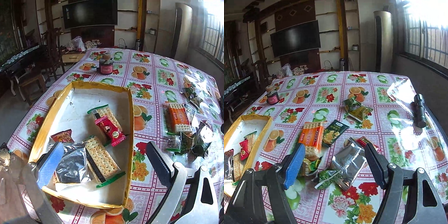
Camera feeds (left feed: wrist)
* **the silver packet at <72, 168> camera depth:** 15.2 cm.
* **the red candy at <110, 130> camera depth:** 20.3 cm.
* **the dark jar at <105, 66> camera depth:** 38.9 cm.
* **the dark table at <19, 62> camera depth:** 90.3 cm.
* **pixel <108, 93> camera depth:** 31.5 cm.
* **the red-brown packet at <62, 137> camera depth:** 19.1 cm.
